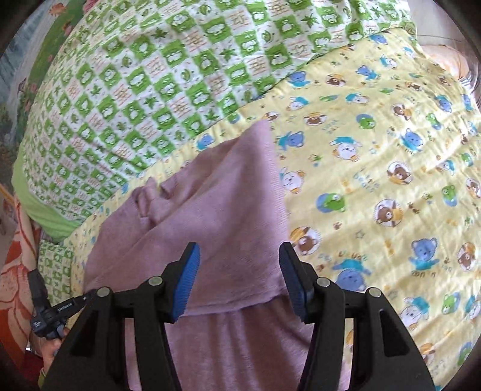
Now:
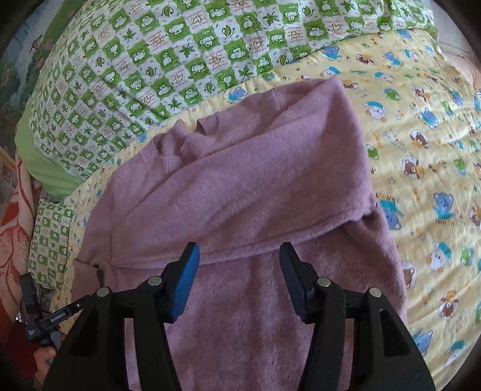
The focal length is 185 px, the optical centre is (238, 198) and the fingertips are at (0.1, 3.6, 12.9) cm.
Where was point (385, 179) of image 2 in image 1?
[352, 233]
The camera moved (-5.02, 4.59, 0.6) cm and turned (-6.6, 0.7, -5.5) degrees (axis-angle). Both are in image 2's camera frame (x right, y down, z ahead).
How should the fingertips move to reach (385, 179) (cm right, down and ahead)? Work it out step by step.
In image 1: (352, 233)
Lens distortion: too large to triangulate
Depth ≈ 14.7 cm
Right of the camera ≈ 15.2 cm
Down from the camera ≈ -2.0 cm
From the fingertips = (right, down, depth) − fingertips = (15.2, -2.0, 14.7) − (0.1, 3.6, 12.9) = (15.1, -5.6, 1.8) cm
If I closed now, would that point be between the fingertips? no
